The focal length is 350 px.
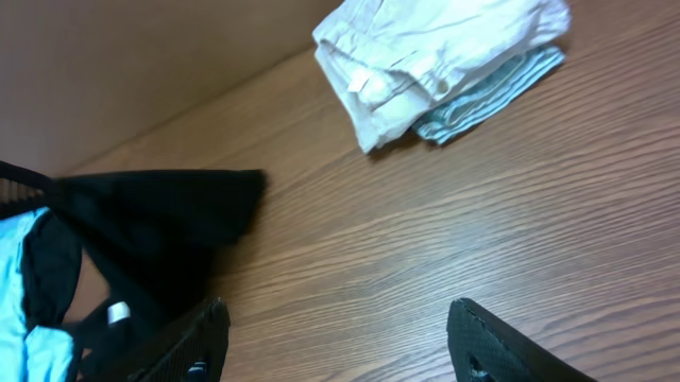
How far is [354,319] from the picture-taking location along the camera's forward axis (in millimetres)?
409

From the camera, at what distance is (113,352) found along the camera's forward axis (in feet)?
1.673

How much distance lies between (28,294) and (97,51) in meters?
0.464

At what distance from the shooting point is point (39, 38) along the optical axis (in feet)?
1.686

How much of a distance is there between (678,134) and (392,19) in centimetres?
35.3

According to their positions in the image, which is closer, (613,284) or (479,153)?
(613,284)

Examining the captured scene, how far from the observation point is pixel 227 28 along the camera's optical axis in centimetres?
57.3

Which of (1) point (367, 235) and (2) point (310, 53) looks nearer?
(1) point (367, 235)

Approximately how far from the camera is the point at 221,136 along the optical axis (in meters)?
0.645

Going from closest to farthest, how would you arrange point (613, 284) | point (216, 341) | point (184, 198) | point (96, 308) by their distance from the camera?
point (216, 341)
point (613, 284)
point (184, 198)
point (96, 308)

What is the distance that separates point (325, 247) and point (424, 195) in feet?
0.482

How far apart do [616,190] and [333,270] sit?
0.327 m

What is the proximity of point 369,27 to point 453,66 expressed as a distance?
0.511 ft

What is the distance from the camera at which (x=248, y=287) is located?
0.486 metres

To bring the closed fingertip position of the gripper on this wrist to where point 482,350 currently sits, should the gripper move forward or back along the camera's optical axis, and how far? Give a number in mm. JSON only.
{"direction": "back", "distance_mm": 21}

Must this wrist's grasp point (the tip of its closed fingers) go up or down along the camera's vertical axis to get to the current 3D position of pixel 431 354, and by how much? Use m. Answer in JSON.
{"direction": "down", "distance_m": 0.140}

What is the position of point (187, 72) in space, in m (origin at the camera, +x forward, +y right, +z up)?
(0.632, -0.275, 0.215)

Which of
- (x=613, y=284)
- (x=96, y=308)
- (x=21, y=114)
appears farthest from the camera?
(x=21, y=114)

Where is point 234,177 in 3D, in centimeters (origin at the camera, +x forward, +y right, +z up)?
(51.4, -15.3, 1.7)

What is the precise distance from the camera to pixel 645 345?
300mm

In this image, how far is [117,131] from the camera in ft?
2.383

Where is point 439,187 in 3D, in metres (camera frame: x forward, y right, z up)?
(0.434, 0.129, 0.002)

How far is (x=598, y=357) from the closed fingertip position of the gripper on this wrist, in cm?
34.0

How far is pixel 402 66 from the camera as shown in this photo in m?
0.417

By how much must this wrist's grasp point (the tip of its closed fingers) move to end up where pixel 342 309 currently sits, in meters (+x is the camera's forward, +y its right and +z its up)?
(0.325, 0.007, -0.112)

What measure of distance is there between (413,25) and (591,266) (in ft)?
1.159

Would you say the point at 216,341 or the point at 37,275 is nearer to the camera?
the point at 216,341
